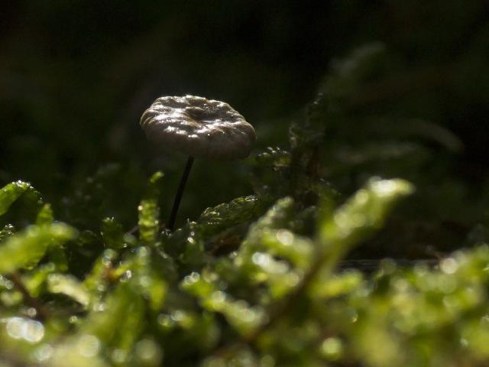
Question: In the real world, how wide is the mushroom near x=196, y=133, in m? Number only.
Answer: 0.013

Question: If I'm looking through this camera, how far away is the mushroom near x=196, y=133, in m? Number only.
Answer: 0.122

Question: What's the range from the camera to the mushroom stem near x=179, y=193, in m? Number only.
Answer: 0.127

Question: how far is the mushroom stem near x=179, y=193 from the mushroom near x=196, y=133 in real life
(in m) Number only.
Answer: 0.008

